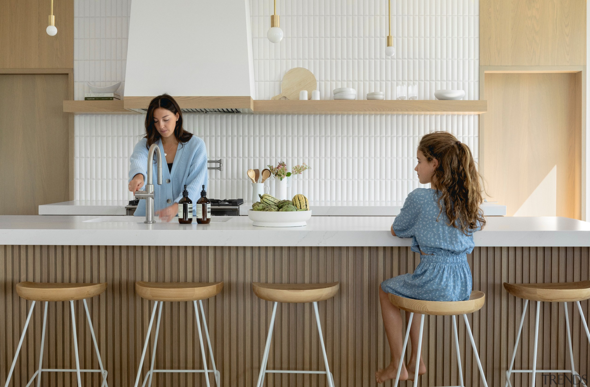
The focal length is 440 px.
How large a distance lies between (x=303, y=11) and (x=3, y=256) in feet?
9.87

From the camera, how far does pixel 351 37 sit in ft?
12.7

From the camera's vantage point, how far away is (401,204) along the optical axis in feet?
12.0

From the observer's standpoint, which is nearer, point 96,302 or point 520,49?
point 96,302

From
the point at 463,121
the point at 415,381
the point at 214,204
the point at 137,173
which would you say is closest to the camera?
the point at 415,381

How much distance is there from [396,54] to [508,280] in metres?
2.54

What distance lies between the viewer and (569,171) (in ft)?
12.7

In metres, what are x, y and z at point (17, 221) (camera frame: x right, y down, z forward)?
(-1.35, 0.13, 2.14)

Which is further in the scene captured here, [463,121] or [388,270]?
[463,121]

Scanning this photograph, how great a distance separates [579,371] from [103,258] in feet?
6.99

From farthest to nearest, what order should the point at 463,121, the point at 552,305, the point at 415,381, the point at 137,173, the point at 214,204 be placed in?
the point at 463,121 > the point at 214,204 > the point at 137,173 > the point at 552,305 > the point at 415,381

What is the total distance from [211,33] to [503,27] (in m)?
2.47

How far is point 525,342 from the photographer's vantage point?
6.22 ft

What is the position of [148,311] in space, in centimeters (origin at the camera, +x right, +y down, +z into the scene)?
(-64, 52, 194)

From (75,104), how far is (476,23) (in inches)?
136

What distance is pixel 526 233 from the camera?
1.74 metres

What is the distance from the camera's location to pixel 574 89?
12.5ft

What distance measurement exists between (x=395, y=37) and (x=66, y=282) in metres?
3.22

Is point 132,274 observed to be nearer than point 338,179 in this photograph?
Yes

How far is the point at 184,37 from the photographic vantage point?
133 inches

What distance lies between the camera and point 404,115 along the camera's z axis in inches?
153

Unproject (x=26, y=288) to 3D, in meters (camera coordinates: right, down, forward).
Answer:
(-1.02, 0.36, 1.67)

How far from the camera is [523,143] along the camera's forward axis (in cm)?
390
